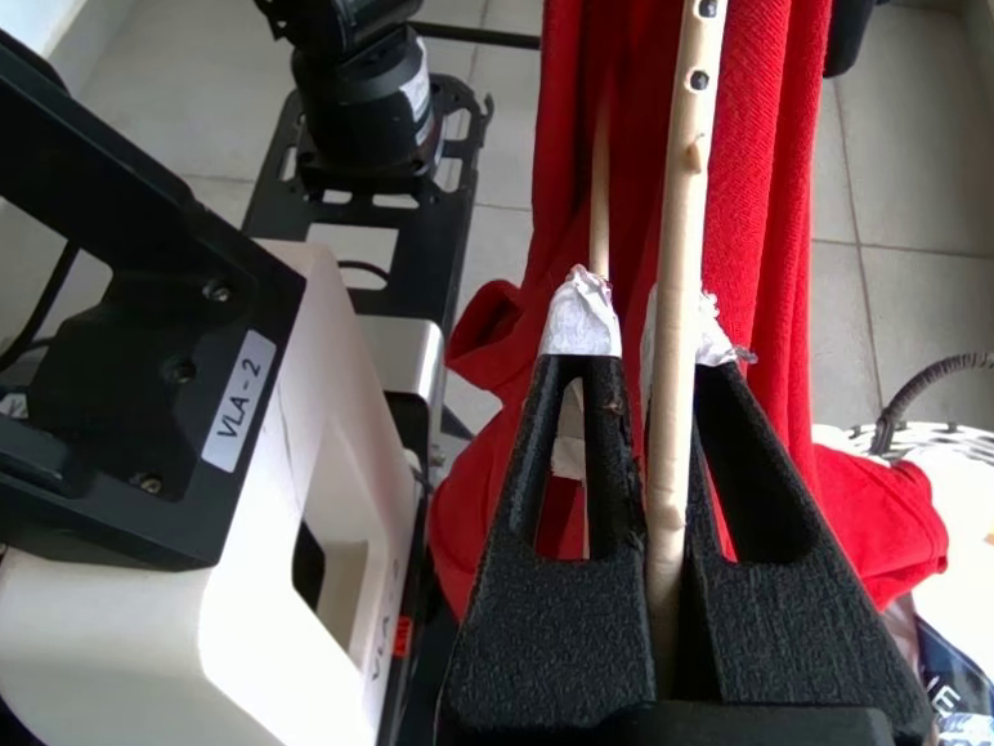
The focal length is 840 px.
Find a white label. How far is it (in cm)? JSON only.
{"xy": [237, 407], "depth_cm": 22.5}
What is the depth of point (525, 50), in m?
1.44
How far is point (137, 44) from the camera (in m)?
1.39
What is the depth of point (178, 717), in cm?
23.3
